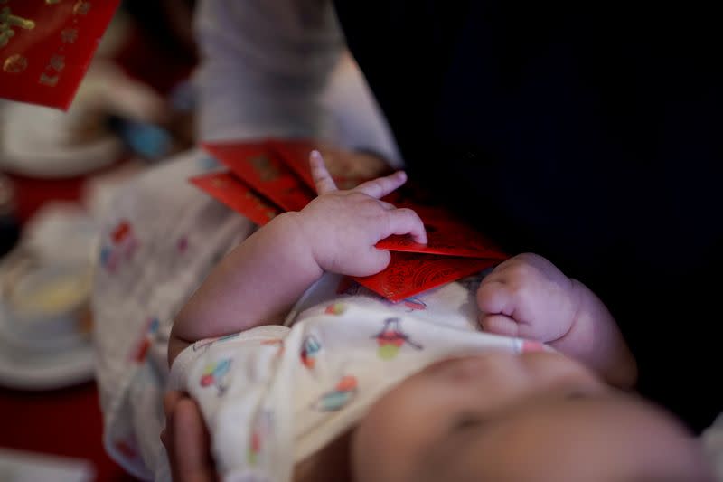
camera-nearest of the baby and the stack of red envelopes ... the baby
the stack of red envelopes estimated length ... 17.6 cm
